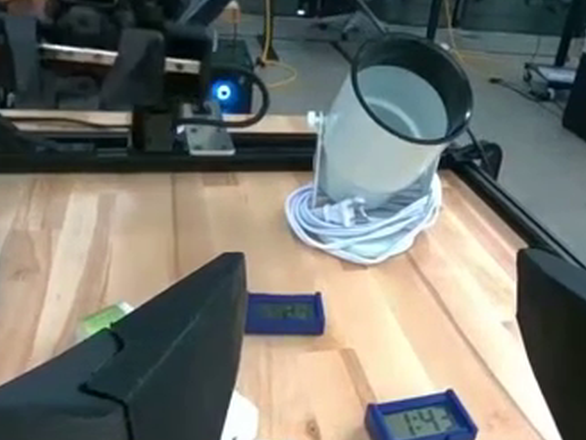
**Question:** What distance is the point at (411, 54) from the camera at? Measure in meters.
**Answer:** Approx. 0.502 m

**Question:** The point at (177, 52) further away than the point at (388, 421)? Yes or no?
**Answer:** Yes

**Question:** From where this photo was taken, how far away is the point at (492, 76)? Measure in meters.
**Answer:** Approx. 4.376 m

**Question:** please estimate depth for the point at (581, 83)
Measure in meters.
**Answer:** Approx. 3.309 m

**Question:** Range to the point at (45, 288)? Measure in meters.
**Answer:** Approx. 0.466 m

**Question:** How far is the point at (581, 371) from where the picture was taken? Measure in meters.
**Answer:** Approx. 0.082 m

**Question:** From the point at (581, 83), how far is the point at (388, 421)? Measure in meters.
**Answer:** Approx. 3.513 m

